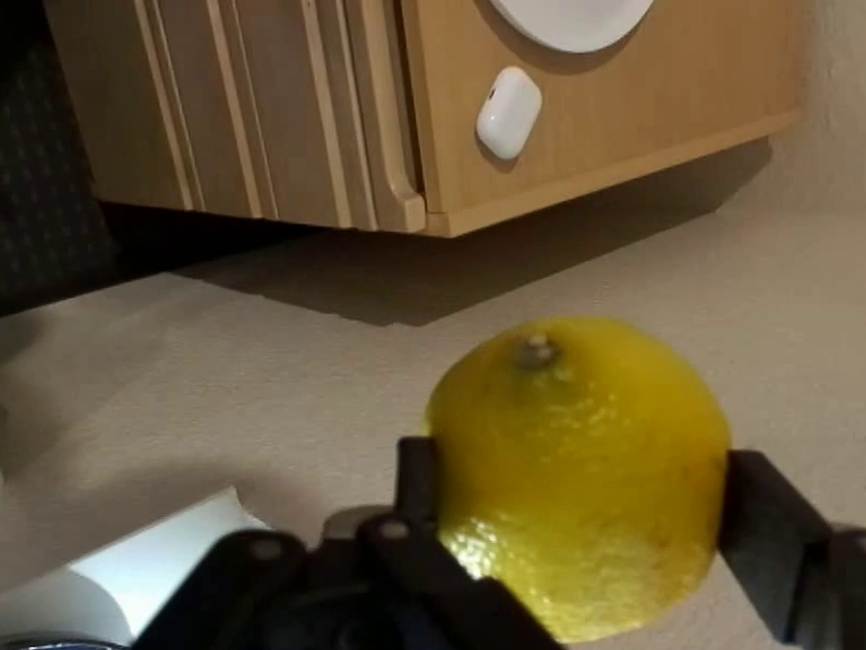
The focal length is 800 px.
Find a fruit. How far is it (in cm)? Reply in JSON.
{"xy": [582, 468], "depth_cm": 14.5}
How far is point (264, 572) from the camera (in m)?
0.109
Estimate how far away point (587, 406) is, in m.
0.147
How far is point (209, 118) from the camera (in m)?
0.752
